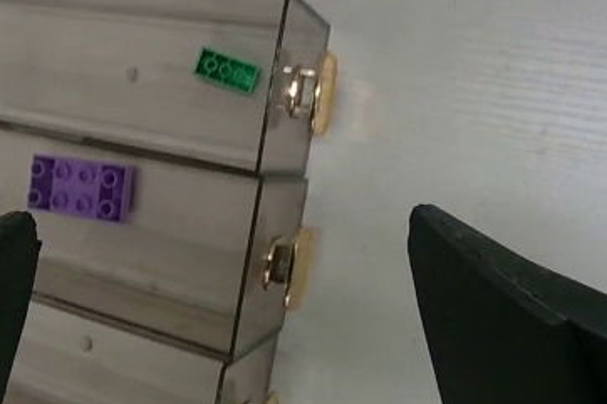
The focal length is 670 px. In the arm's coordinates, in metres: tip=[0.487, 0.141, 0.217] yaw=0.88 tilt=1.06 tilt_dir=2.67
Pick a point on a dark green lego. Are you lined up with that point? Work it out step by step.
Dark green lego: pixel (225, 71)
Spot straight below the gripper: (379, 227)
Error right in the image ≈ -0.073 m
Error up in the image ≈ 0.081 m
Image right, in the arm's axes = (cos(yaw), sin(yaw)) = (cos(0.88), sin(0.88)) = (0.637, 0.771)
Image up, in the arm's axes = (-sin(yaw), cos(yaw)) = (-0.771, 0.637)
Move = error right × image right + error up × image up = -0.073 × (0.637, 0.771) + 0.081 × (-0.771, 0.637) = (-0.109, -0.005) m
New position = tip + move = (0.487, 0.141) + (-0.109, -0.005) = (0.378, 0.136) m
Length of the move = √((-0.109)² + (-0.005)²) = 0.109 m
Lined up (within 0.02 m)? 0.109 ≥ 0.02, so no
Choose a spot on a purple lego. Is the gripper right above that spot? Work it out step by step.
Purple lego: pixel (83, 188)
Spot straight below the gripper: (379, 227)
Error right in the image ≈ -0.157 m
Error up in the image ≈ 0.023 m
Image right, in the arm's axes = (cos(yaw), sin(yaw)) = (cos(0.88), sin(0.88)) = (0.637, 0.771)
Image up, in the arm's axes = (-sin(yaw), cos(yaw)) = (-0.771, 0.637)
Move = error right × image right + error up × image up = -0.157 × (0.637, 0.771) + 0.023 × (-0.771, 0.637) = (-0.118, -0.106) m
New position = tip + move = (0.487, 0.141) + (-0.118, -0.106) = (0.369, 0.035) m
Length of the move = √((-0.118)² + (-0.106)²) = 0.159 m
Lined up (within 0.02 m)? 0.159 ≥ 0.02, so no
